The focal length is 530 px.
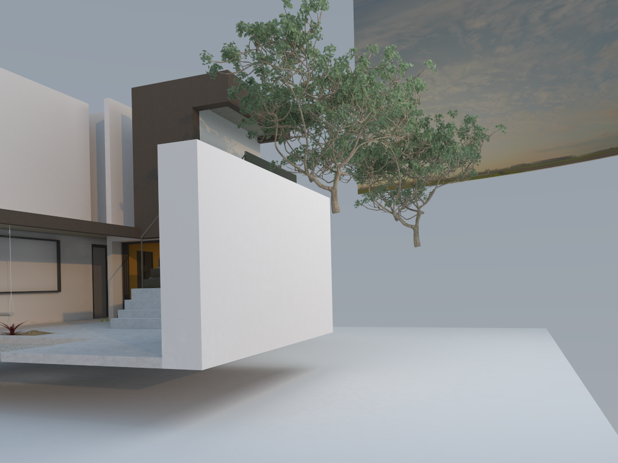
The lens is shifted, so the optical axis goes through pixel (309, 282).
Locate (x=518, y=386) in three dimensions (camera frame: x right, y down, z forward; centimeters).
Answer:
(291, 146, 740)

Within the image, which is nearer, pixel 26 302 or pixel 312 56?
pixel 312 56

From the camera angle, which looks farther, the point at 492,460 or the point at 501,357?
the point at 501,357

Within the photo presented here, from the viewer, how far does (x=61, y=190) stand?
44.0 ft

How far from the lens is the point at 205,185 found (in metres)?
5.57

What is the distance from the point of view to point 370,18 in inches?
929

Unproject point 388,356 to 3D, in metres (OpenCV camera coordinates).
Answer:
(1.60, 1.51, 10.72)

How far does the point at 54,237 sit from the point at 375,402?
10.0 m

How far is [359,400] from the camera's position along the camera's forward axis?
6.76m

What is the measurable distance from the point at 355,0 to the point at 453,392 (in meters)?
22.0

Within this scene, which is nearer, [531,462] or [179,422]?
[531,462]

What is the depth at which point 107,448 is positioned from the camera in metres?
4.96

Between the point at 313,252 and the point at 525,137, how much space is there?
14668 mm

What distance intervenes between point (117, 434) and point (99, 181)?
37.2 feet

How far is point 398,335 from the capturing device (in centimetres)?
1493

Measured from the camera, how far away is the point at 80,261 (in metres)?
14.0

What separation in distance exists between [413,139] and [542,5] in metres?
8.15

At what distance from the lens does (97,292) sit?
14578 mm

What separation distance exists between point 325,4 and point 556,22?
1374 cm

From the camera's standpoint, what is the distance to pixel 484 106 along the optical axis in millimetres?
20858

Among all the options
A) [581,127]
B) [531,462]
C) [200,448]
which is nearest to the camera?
[531,462]

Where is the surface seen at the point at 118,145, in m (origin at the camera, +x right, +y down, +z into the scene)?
(-5.08, -3.64, 14.23)

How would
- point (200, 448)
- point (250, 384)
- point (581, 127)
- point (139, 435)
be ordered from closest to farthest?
1. point (200, 448)
2. point (139, 435)
3. point (250, 384)
4. point (581, 127)
